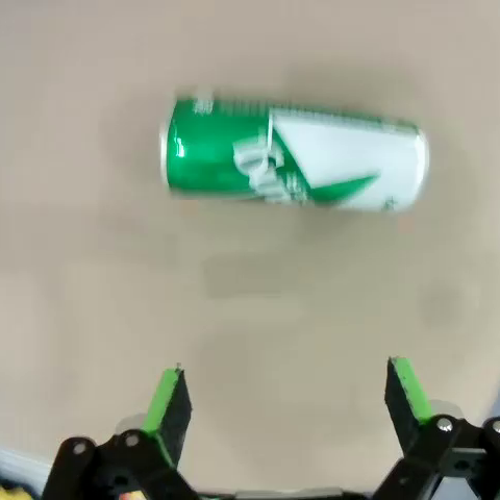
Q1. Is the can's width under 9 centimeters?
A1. yep

